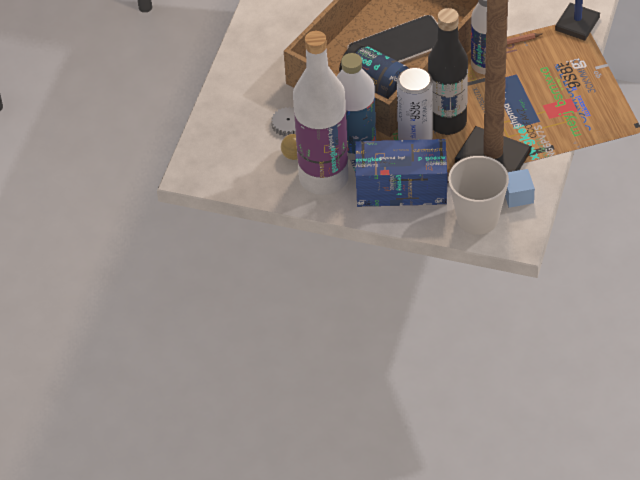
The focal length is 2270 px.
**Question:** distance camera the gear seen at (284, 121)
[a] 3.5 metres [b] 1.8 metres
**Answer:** [a] 3.5 metres

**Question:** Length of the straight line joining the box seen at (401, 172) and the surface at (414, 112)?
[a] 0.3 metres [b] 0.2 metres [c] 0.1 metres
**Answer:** [c] 0.1 metres

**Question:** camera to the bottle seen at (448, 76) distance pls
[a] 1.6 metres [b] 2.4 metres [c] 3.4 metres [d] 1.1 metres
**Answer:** [c] 3.4 metres

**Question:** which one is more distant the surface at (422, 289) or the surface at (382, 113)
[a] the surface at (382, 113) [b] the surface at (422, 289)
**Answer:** [b] the surface at (422, 289)

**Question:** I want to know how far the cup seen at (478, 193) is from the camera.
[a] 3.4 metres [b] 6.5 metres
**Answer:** [a] 3.4 metres

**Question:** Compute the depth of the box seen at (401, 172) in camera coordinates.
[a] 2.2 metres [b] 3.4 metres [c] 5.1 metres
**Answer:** [b] 3.4 metres

